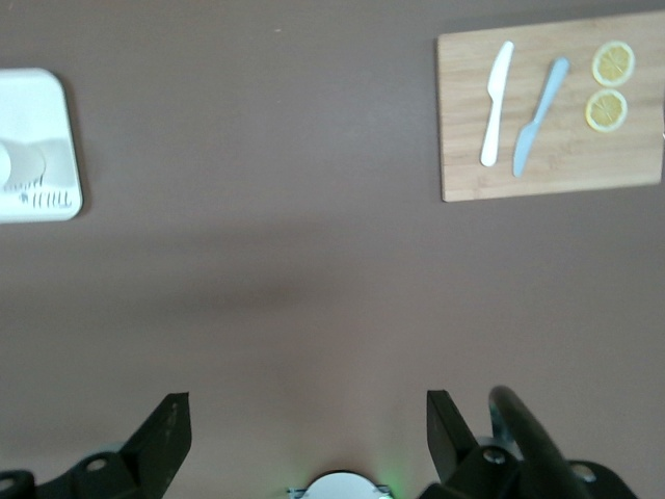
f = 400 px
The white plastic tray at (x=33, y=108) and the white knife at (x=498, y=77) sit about 27.4 inches from each other.
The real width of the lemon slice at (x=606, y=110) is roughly 2.5 inches.
